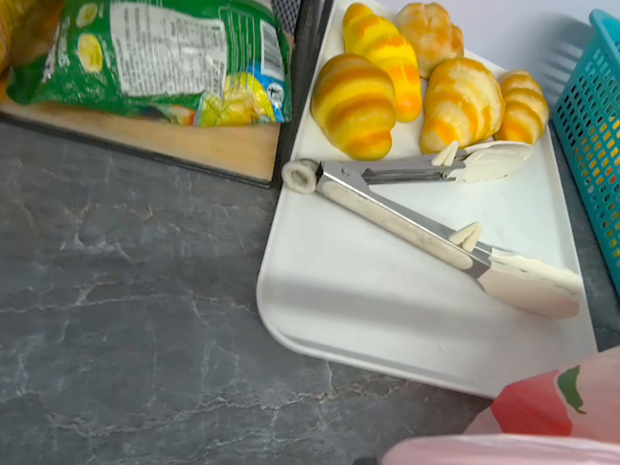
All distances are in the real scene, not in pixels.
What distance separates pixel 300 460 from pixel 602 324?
0.290 m

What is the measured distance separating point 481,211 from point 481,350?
0.127 metres

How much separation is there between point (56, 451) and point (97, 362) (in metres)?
0.039

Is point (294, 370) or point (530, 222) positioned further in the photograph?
point (530, 222)

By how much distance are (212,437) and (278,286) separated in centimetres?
8.6

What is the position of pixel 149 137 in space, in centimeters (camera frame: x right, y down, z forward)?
(-9.9, -5.5, 26.9)

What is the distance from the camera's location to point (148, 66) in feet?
0.785

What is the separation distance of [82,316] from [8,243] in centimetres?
5.3

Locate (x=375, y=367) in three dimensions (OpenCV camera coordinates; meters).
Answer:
(0.041, 0.077, 0.227)

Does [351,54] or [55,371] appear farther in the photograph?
[351,54]

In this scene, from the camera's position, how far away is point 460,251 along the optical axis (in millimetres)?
259

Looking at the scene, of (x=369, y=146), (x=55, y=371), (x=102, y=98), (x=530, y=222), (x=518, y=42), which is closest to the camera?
(x=55, y=371)

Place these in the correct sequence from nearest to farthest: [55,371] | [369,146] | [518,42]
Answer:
[55,371]
[369,146]
[518,42]

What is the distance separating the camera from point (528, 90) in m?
0.391

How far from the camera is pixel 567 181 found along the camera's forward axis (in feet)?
1.306

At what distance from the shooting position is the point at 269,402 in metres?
0.215

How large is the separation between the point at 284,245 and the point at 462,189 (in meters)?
0.180

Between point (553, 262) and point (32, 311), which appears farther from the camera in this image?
point (553, 262)

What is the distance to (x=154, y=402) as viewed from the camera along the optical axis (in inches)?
8.00

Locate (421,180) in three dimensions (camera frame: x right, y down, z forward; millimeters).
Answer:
(96, -41, 316)

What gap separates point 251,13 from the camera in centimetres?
25.9

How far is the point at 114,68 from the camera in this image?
23.9 cm

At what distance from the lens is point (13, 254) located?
0.226 meters
